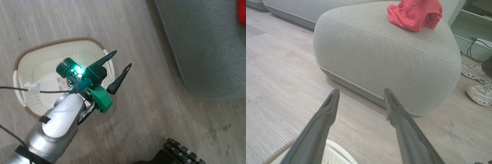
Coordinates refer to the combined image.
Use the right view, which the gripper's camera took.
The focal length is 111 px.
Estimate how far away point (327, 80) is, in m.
0.661
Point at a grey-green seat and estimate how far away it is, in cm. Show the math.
Location: (379, 57)
Opposite edges: (315, 24), (458, 80)
Apparent size = sqrt((458 - 315)^2 + (80 - 24)^2) = 154 px
Actual size: about 56.6 cm
Depth = focal length * actual size / apparent size = 111 * 56.6 / 154 = 40.8 cm
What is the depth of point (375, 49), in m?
0.380
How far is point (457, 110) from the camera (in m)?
0.658
